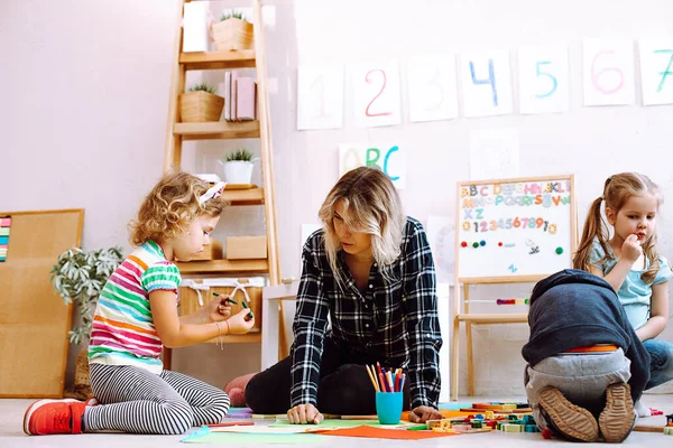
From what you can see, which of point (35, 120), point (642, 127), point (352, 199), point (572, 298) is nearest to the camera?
point (572, 298)

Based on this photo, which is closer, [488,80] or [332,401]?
[332,401]

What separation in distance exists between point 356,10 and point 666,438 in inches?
98.3

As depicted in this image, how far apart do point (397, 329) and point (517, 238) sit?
1217 millimetres

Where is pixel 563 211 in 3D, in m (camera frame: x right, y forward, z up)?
(0.86, 3.07, 0.05)

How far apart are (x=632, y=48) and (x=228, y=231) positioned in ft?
6.05

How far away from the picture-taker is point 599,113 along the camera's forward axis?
129 inches

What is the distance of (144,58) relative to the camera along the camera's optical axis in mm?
3742

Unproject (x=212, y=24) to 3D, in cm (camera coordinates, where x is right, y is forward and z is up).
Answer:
(-53, 347, 86)

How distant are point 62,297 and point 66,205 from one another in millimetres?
496

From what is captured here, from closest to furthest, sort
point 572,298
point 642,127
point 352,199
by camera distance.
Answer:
point 572,298, point 352,199, point 642,127

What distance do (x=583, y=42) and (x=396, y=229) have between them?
5.99 ft

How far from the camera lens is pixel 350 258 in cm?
203

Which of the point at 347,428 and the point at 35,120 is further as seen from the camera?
the point at 35,120

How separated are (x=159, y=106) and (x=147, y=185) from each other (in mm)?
367

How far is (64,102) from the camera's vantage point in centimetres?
382

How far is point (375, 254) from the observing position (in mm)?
1864

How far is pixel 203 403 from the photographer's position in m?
1.92

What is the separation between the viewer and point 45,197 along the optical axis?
3.80 m

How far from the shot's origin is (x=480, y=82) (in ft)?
11.1

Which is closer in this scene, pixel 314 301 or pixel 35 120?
pixel 314 301

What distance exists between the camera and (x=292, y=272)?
11.4 feet

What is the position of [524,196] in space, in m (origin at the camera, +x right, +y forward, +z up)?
(0.73, 3.13, 0.11)
